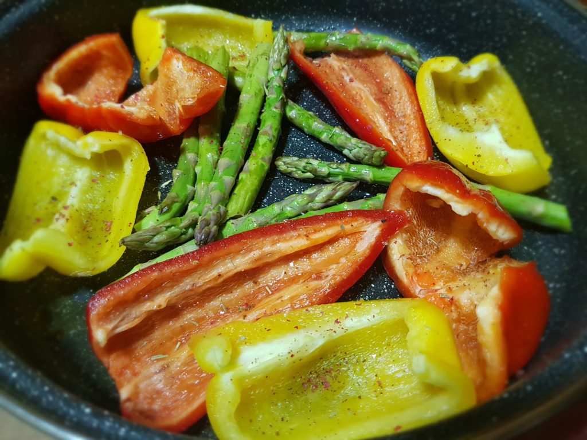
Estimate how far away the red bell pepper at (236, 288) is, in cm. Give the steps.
Edge pixels: (136, 423), (381, 210)
Actual size: about 11.2 cm
Size in pixels = sqrt((381 - 136)^2 + (423 - 210)^2) = 325 px
Focal length: about 440 px
Depth = focal length * actual size / size in pixels = 440 * 11.2 / 325 = 15.2 cm
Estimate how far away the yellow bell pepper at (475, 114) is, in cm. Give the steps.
Edge pixels: (448, 56), (512, 191)
Actual size: about 7.0 cm
Size in pixels = sqrt((512 - 448)^2 + (191 - 56)^2) = 149 px
Depth = focal length * actual size / size in pixels = 440 * 7.0 / 149 = 20.7 cm
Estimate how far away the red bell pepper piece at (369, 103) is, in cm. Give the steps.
Edge pixels: (295, 41), (402, 167)
Actual size: about 8.2 cm
Size in pixels = sqrt((402 - 295)^2 + (167 - 41)^2) = 165 px
Depth = focal length * actual size / size in pixels = 440 * 8.2 / 165 = 21.9 cm
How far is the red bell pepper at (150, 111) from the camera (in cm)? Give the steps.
Edge pixels: (47, 68), (210, 110)
Actual size: about 8.1 cm
Size in pixels = sqrt((210 - 47)^2 + (110 - 68)^2) = 168 px
Depth = focal length * actual size / size in pixels = 440 * 8.1 / 168 = 21.2 cm
